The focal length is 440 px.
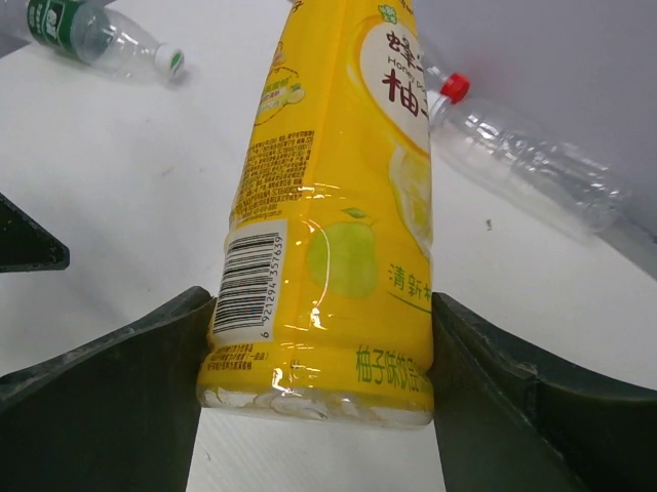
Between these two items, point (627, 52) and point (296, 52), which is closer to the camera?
point (296, 52)

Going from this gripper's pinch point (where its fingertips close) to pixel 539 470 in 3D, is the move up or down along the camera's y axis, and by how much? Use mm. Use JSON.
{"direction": "down", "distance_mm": 17}

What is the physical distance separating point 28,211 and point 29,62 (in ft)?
0.682

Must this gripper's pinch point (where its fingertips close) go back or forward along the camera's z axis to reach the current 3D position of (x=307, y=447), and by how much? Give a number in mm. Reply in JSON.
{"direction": "forward", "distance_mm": 196}

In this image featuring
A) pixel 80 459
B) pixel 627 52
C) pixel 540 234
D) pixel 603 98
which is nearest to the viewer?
pixel 80 459

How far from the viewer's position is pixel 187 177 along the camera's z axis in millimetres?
446

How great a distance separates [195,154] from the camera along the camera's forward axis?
0.458 m

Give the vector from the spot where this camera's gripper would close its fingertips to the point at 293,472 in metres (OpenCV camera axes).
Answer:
(-0.023, 0.155, 0.188)

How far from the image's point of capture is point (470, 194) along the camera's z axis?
1.477 ft

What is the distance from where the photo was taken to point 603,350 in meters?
0.387

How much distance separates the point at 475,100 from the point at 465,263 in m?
0.186

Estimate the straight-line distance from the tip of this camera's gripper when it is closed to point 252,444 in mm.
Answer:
245

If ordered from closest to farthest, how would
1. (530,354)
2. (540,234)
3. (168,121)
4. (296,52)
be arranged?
1. (530,354)
2. (296,52)
3. (540,234)
4. (168,121)

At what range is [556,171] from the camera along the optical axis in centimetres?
44.1

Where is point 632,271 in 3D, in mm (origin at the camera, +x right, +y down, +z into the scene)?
(289, 24, 420)

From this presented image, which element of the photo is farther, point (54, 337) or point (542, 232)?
point (542, 232)

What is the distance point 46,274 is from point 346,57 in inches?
15.13

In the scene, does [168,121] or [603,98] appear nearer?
[603,98]

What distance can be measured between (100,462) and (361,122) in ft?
0.316

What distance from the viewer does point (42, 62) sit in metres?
0.507

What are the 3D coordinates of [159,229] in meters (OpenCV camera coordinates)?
(-0.161, -0.016, 0.421)

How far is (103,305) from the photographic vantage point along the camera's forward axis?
1.269ft

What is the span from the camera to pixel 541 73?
41.2 centimetres

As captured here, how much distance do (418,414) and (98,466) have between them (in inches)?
2.61

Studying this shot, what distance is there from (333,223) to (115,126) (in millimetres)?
448

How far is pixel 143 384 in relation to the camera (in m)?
0.092

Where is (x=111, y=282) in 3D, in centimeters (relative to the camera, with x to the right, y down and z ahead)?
(-19.6, 3.3, 39.6)
